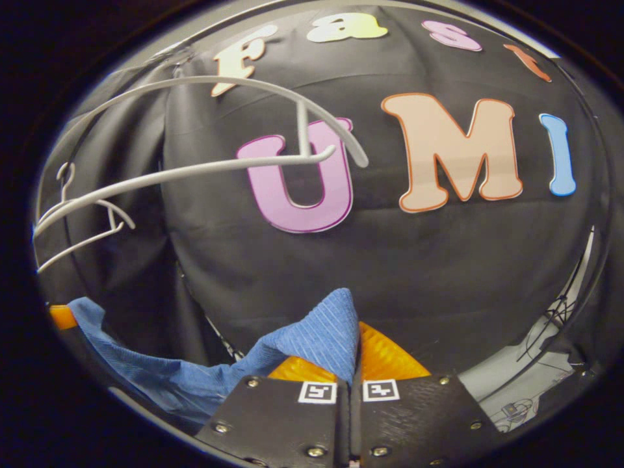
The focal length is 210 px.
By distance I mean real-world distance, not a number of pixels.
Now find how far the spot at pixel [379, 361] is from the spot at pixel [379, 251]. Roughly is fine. 0.42 m
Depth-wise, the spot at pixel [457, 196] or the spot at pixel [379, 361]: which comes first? the spot at pixel [379, 361]
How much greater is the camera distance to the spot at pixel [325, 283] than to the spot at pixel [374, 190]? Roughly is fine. 0.09 m
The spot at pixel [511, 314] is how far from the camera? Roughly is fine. 0.40 m
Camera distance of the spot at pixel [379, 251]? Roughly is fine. 0.48 m
